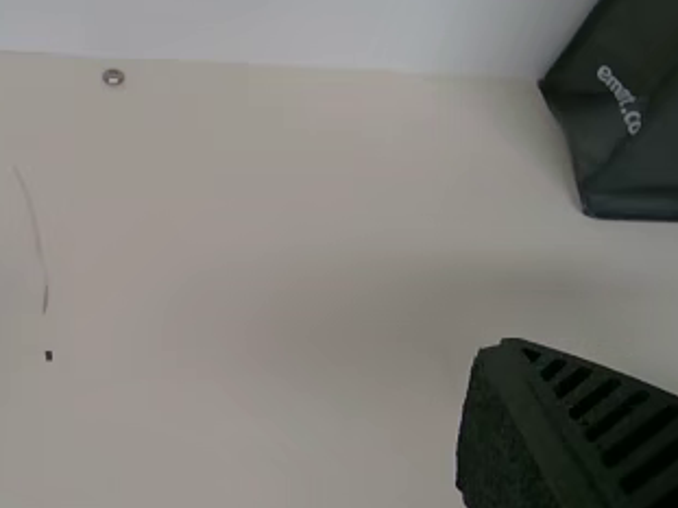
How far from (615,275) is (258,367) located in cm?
25.7

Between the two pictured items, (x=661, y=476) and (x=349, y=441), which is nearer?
(x=661, y=476)

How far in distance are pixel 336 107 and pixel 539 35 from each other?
156 millimetres

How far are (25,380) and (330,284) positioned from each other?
0.189m

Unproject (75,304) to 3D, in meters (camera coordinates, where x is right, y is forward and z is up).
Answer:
(-0.148, 0.462, -0.028)

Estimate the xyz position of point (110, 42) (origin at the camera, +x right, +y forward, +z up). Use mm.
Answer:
(-153, 556, 141)

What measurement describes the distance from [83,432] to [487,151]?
34.4cm

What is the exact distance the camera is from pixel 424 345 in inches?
20.27

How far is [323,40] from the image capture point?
1.953 ft

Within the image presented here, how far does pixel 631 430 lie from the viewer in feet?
0.313

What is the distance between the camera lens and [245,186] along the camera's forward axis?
540mm

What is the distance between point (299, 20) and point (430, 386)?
258 millimetres

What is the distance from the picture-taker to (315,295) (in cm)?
51.1

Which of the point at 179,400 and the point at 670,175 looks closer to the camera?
the point at 179,400

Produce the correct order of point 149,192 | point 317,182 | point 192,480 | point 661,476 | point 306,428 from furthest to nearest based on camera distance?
point 317,182 → point 149,192 → point 306,428 → point 192,480 → point 661,476

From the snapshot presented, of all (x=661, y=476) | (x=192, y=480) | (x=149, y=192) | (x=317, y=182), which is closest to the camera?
(x=661, y=476)

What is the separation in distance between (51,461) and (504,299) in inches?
11.55

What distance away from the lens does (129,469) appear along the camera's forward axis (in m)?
0.421

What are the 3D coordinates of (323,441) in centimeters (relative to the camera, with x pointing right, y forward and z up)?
(-0.9, 46.2, -10.2)

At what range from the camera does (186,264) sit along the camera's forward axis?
1.629 ft

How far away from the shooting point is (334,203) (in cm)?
55.3

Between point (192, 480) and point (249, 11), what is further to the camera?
point (249, 11)

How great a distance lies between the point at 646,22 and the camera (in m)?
0.562
